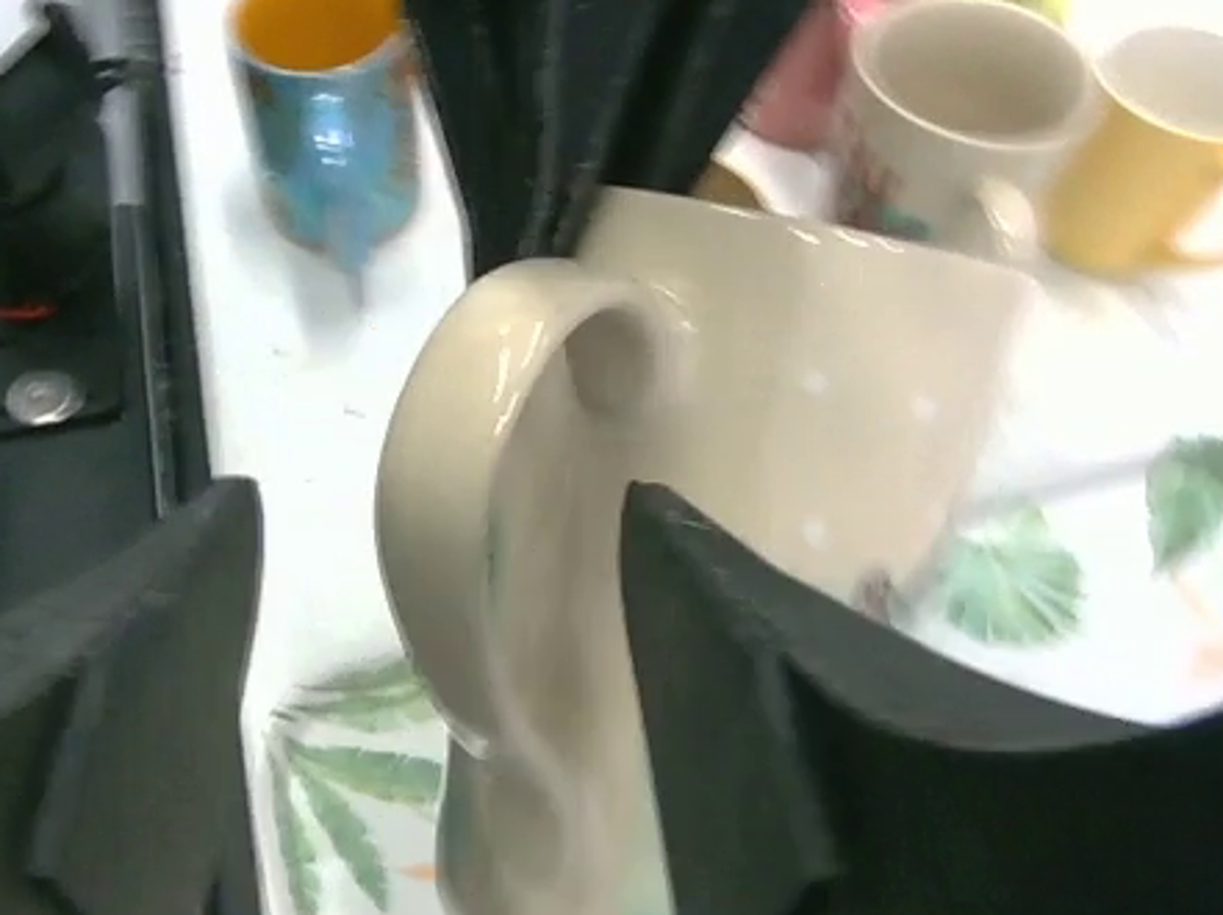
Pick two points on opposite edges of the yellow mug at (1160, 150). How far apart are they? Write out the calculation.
Actual size ≈ 10.8 cm
Opposite edges: (1151, 32), (1169, 267)
Size in the image = √((1169 − 1151)² + (267 − 32)²) = 236 px
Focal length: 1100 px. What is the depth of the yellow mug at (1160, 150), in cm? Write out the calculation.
Distance = focal length × actual size ÷ size in the image = 1100 × 10.8 ÷ 236 = 50.3 cm
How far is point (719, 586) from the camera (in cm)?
10.3
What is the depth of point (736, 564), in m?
0.109
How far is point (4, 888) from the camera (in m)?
0.065
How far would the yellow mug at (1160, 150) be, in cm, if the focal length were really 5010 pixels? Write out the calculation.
Distance = focal length × actual size ÷ size in the image = 5010 × 10.8 ÷ 236 = 229.3 cm
